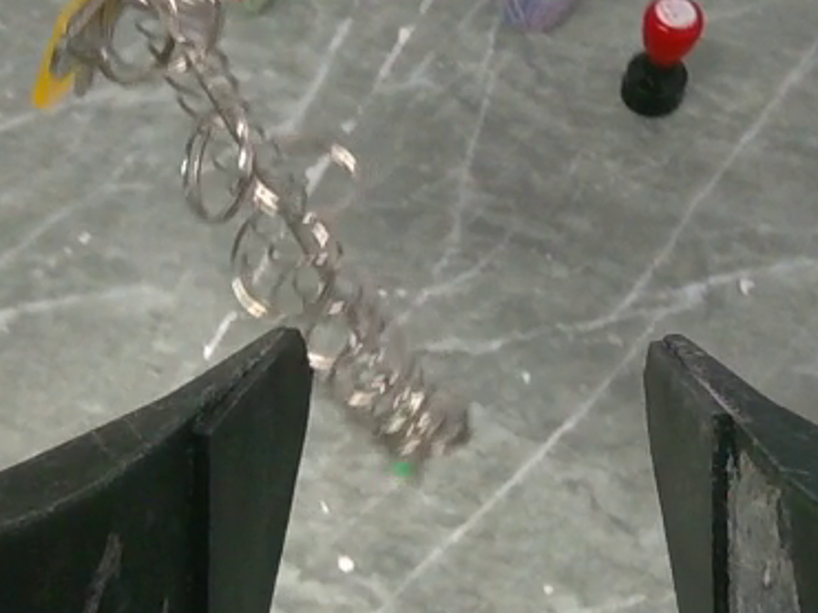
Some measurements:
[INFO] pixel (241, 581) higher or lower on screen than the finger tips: Lower.
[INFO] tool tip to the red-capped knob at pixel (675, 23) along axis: 33.5cm.
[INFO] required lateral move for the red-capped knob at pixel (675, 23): Right.
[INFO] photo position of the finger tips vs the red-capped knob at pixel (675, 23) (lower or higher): Lower.
